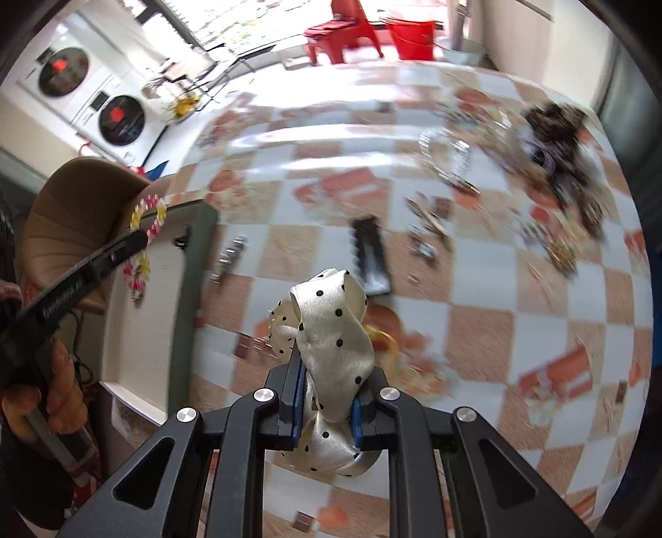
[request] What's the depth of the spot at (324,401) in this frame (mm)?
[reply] 81 mm or so.
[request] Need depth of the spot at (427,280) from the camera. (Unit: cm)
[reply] The depth is 21.5 cm.
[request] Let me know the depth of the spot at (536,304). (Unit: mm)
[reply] Looks like 174 mm.
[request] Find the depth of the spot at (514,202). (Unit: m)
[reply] Somewhere near 0.203 m.
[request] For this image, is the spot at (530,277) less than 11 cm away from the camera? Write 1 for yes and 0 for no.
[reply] 0
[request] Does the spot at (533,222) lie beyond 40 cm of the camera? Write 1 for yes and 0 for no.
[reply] 0
